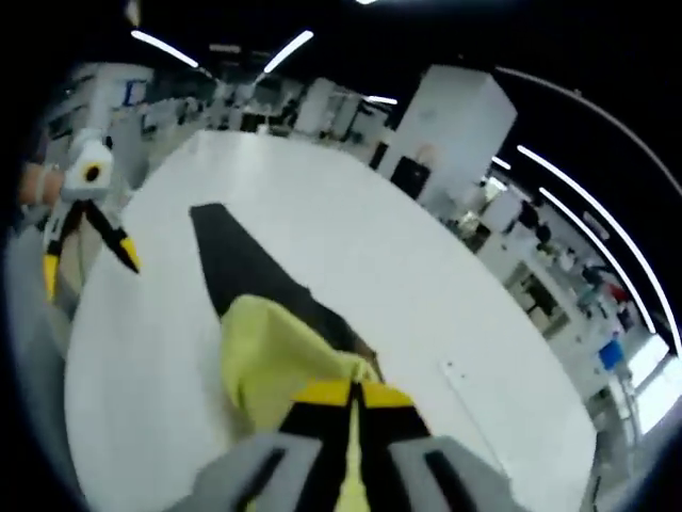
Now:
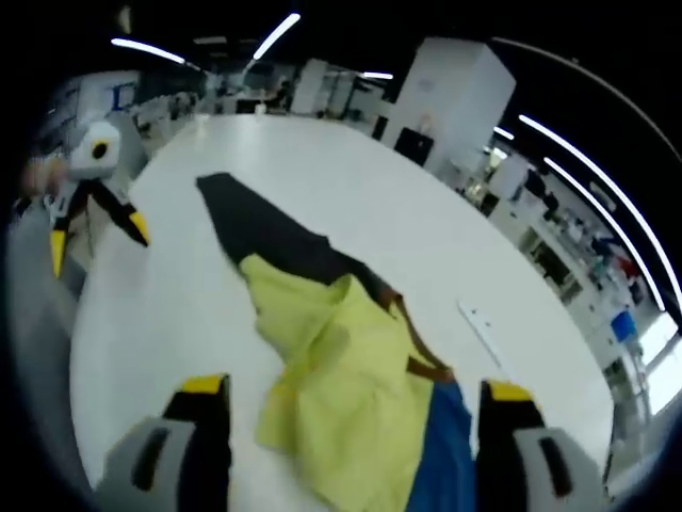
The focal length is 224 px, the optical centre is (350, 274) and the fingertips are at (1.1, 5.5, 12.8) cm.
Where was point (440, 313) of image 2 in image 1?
[415, 369]
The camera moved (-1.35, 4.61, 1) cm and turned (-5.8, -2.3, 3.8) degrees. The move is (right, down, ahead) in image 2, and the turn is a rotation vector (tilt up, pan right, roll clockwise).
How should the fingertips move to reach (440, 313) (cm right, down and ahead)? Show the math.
Same point in image 1: (415, 369)
Lens distortion: too large to triangulate
Estimated depth ≈ 32.1 cm
Right of the camera ≈ 13.8 cm
Down from the camera ≈ 5.8 cm
From the fingertips = (right, down, depth) - fingertips = (13.8, 5.8, 32.1) - (1.1, 5.5, 12.8) = (12.7, 0.3, 19.3) cm
Between the fingers? no
